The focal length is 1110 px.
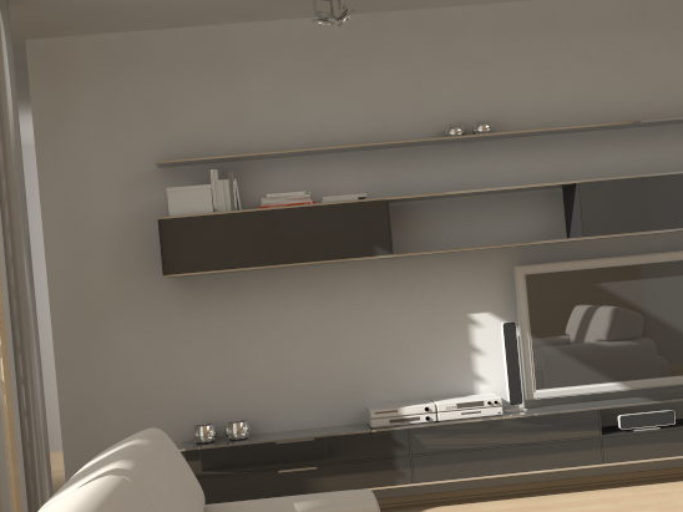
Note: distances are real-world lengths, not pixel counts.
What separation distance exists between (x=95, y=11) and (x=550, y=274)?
2.75m

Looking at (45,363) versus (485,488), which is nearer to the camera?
(485,488)

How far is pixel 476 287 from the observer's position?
6.09m

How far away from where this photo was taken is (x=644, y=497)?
5629 mm

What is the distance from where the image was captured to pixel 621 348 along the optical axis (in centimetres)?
603

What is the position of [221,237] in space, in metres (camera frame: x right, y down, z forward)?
(-0.62, -0.10, 5.72)

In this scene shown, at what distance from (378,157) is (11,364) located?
2.31m

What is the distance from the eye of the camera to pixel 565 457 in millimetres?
5787

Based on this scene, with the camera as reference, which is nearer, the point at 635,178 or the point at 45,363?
the point at 635,178

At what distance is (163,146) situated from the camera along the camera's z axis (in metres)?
6.01

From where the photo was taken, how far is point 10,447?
15.2 ft

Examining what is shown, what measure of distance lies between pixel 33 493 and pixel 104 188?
68.7 inches

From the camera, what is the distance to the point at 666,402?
6.13 metres

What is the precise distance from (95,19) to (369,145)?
5.10 feet

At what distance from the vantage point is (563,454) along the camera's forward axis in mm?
5784

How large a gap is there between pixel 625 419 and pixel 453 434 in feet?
3.03

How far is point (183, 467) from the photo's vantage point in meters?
3.27

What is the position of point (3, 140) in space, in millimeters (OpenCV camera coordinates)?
(-1547, -529, 5067)

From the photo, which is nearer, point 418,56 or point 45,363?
point 418,56

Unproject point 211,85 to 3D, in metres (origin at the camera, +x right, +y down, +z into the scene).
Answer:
(-0.71, -0.93, 6.04)

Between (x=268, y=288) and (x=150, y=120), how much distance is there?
1115mm
